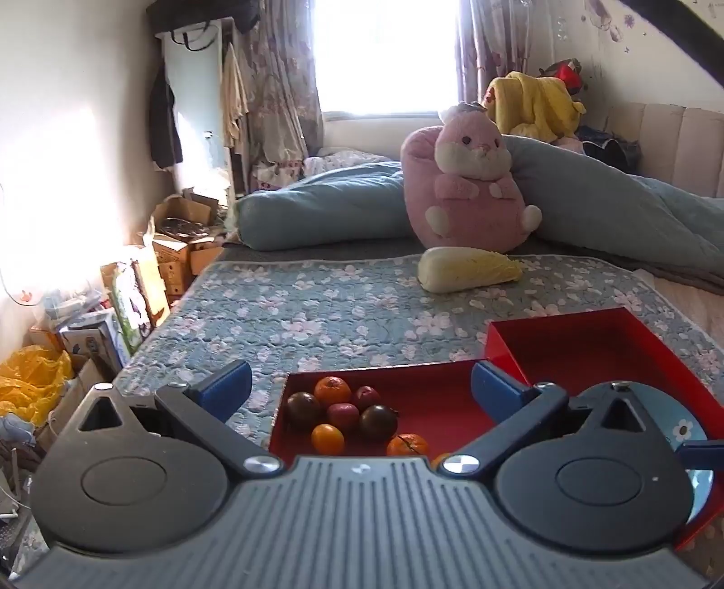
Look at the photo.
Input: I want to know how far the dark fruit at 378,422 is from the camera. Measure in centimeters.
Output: 31.6 centimeters
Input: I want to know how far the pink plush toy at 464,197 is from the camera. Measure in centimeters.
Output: 70.2 centimeters
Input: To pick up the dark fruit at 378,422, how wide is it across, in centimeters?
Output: 3.8 centimeters
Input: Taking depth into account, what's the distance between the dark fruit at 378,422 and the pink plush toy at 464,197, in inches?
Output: 21.5 inches
